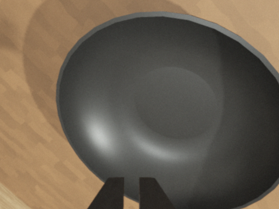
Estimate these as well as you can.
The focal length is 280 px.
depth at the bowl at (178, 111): 25.5 cm.
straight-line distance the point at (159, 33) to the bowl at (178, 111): 7.7 cm.
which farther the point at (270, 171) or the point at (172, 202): The point at (172, 202).
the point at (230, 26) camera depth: 20.7 cm.
